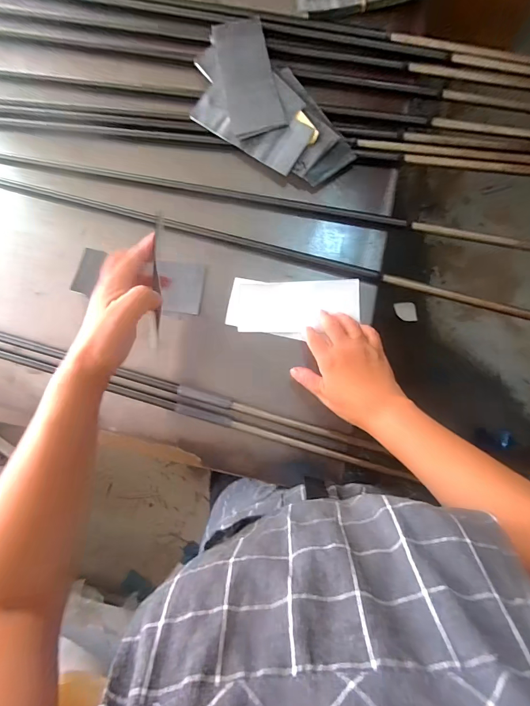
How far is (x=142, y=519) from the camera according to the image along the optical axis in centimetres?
128.9

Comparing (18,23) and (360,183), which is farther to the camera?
(18,23)

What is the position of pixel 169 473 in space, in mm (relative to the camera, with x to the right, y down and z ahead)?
(-357, 449, 1318)

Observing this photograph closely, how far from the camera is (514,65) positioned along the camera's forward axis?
45.4 cm

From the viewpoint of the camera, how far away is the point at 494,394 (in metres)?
1.160

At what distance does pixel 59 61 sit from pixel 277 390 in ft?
1.924

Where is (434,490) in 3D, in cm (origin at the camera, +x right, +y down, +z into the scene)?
(16.3, 13.3, 34.0)

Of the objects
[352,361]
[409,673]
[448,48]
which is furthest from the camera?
[448,48]

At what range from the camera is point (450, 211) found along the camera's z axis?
3.964 feet

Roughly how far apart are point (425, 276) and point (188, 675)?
4.155 ft

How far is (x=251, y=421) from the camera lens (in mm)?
462

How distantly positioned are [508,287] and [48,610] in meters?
1.391

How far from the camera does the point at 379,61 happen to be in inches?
18.67

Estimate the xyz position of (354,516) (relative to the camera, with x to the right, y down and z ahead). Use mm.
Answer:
(68, 124, 267)

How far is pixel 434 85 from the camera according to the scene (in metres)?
0.460

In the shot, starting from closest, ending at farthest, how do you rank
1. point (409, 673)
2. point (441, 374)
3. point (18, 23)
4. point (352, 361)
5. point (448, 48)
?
point (409, 673) → point (352, 361) → point (448, 48) → point (18, 23) → point (441, 374)

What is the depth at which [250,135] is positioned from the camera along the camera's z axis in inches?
18.61

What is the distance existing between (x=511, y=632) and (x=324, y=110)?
541 millimetres

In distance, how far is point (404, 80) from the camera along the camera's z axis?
46.9 centimetres

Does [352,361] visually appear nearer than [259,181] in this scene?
Yes

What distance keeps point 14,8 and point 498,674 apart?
90.0 centimetres

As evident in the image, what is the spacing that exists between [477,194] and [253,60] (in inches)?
39.85
